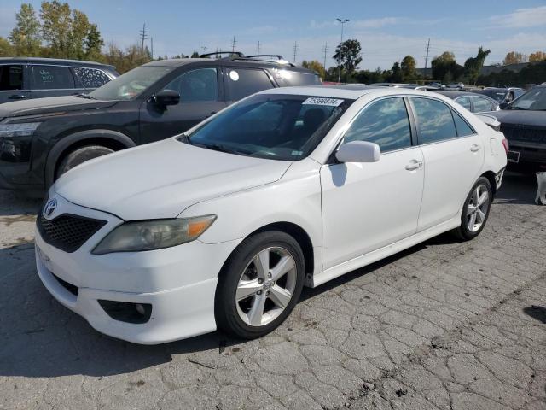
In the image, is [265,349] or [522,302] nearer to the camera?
[265,349]

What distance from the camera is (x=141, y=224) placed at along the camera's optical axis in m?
2.60

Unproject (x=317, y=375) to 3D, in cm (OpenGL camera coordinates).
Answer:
(26, -99, -272)

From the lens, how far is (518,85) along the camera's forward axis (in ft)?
183

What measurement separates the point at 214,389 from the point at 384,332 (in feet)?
4.16

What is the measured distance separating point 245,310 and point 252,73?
4.48m

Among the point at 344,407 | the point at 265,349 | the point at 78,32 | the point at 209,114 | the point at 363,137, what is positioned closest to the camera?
the point at 344,407

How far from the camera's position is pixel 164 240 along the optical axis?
259cm

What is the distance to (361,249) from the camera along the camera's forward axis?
3.64 meters

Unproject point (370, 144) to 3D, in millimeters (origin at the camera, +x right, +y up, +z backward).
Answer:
(683, 420, -3277)

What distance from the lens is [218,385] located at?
8.54ft

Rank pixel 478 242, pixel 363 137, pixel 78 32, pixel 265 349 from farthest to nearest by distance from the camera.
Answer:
pixel 78 32
pixel 478 242
pixel 363 137
pixel 265 349

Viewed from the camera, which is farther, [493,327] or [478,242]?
[478,242]

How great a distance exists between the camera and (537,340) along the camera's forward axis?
3211 millimetres

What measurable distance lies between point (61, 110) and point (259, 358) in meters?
3.89

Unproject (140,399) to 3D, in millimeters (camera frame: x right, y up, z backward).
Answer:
(-698, -1022, -2469)

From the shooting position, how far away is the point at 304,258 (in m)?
3.30

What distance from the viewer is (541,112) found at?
26.2 feet

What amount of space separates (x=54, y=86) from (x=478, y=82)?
213 feet

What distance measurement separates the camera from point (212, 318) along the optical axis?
277cm

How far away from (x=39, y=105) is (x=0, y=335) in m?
3.30

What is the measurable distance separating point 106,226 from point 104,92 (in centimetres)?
408

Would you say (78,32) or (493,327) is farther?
(78,32)
